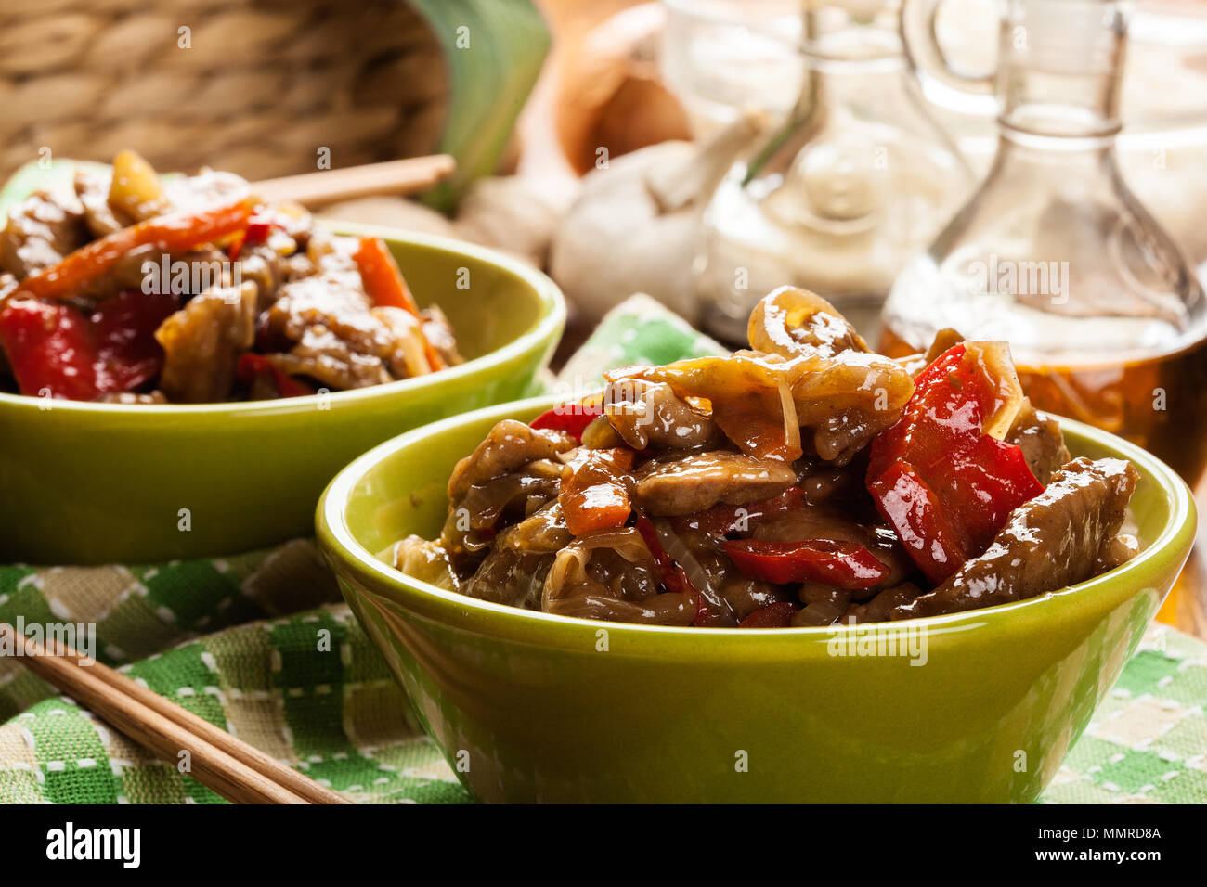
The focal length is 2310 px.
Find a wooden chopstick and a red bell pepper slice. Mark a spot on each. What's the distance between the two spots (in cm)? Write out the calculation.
Wooden chopstick: at (357, 181), depth ≈ 64.6 cm
Red bell pepper slice: at (946, 468), depth ≈ 37.0 cm
Gap in the image plane ≈ 14.6 cm
Depth gap = 64.6 - 37.0 = 27.6 cm
Total distance = √(gap in the image plane² + depth gap²) = √(14.6² + 27.6²) = 31.2 cm
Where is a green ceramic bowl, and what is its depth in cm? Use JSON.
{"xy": [739, 677], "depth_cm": 33.5}
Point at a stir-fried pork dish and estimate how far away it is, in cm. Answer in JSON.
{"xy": [785, 486], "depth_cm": 36.3}
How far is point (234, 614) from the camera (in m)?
0.450
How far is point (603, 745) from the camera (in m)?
0.349
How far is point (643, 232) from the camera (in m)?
0.673
